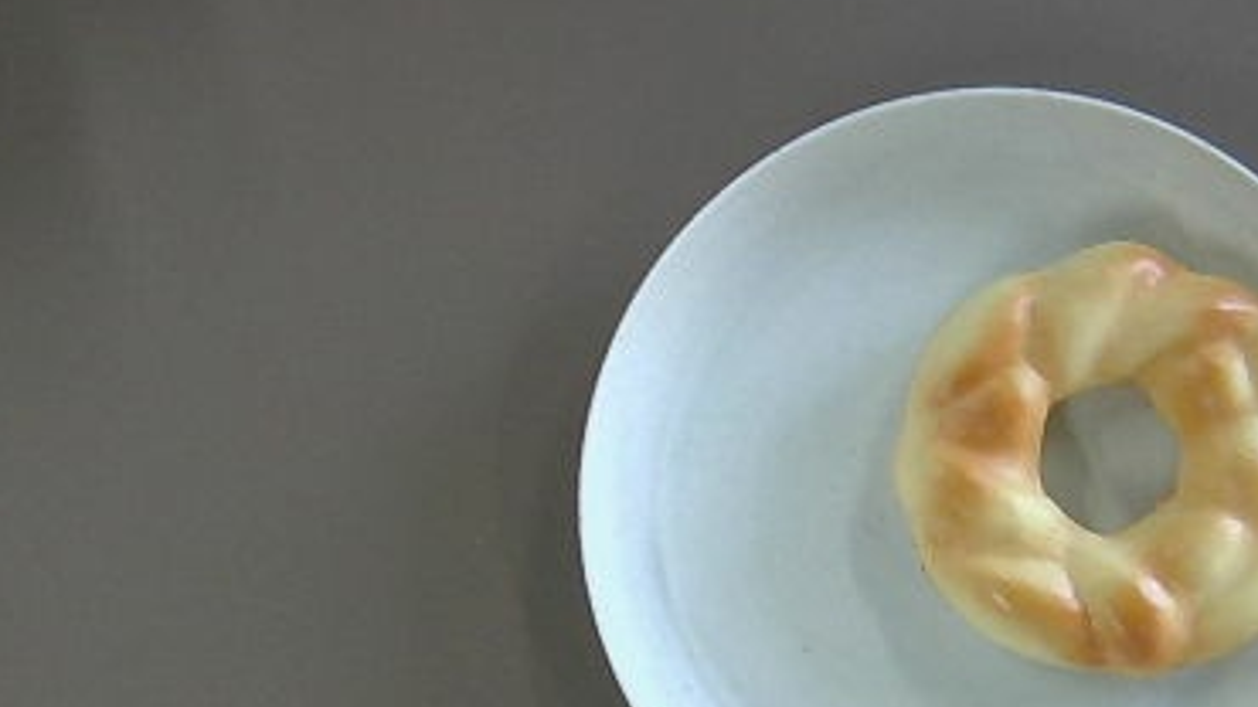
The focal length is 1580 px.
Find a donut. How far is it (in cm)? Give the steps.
Pixel: (1178, 589)
Opposite edges: (1036, 656), (1192, 272)
Size in the image = √((1192 - 1036)² + (656 - 272)²) = 414 px
Actual size ≈ 10.0 cm
Depth = focal length · actual size / size in the image = 1580 · 10.0 / 414 = 38.2 cm
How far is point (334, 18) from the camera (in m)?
0.415
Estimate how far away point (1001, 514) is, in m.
0.374
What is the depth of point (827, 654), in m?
0.398
